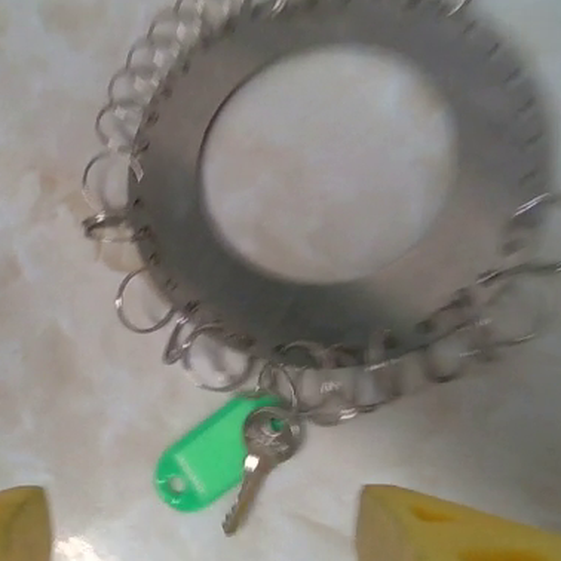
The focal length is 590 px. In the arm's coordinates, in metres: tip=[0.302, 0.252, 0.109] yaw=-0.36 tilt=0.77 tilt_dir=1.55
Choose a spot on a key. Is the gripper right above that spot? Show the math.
Key: at (256, 478)
Spot straight below the gripper: (295, 484)
Gap right in the image ≈ -0.012 m
Gap up in the image ≈ 0.002 m
Image right, in the arm's axes = (cos(yaw), sin(yaw)) = (cos(-0.36), sin(-0.36)) = (0.936, -0.352)
Image up, in the arm's axes = (-sin(yaw), cos(yaw)) = (0.352, 0.936)
Move = gap right * image right + gap up * image up = -0.012 * (0.936, -0.352) + 0.002 * (0.352, 0.936) = (-0.011, 0.006) m
Target = tip + move = (0.302, 0.252) + (-0.011, 0.006) = (0.291, 0.258) m
Distance to move = sqrt((-0.011)^2 + 0.006^2) = 0.013 m
Lined up (within 0.02 m)? 0.013 < 0.02, so yes
